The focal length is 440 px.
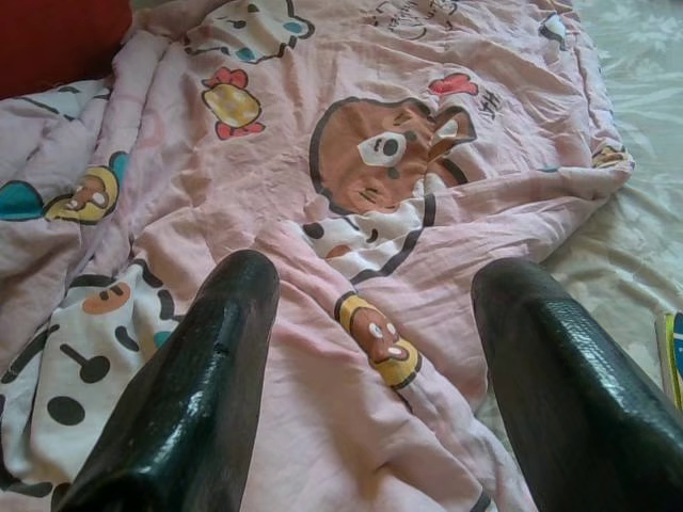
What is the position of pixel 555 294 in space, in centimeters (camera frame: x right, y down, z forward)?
(3.8, 0.7, 7.5)

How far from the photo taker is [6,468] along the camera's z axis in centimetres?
27.4

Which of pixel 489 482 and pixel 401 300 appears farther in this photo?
pixel 401 300

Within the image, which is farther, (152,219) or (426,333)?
(152,219)

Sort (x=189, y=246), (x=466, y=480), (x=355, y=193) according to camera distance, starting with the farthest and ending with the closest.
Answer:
(x=355, y=193) > (x=189, y=246) > (x=466, y=480)

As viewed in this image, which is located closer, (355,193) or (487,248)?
(487,248)

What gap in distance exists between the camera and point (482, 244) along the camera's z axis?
36.8 centimetres

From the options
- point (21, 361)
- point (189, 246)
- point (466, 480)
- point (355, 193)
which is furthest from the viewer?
point (355, 193)

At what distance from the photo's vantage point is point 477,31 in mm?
663

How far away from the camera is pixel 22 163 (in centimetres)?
35.9

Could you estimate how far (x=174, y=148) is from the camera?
0.455m

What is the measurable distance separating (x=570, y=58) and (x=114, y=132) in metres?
0.625

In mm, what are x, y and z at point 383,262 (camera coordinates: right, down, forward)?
(36, 6, 376)

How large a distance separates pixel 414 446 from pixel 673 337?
0.885 ft

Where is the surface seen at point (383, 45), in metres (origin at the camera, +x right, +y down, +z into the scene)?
(0.060, -0.307, 0.619)

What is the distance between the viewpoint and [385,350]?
0.297 meters

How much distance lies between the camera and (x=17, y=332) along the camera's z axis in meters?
0.310

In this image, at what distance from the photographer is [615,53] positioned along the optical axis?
2.221ft

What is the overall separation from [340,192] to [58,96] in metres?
0.324

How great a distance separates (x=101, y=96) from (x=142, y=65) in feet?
0.313

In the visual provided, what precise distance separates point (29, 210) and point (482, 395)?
0.382 metres

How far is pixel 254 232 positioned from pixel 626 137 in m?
0.497

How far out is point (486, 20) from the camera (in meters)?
0.684
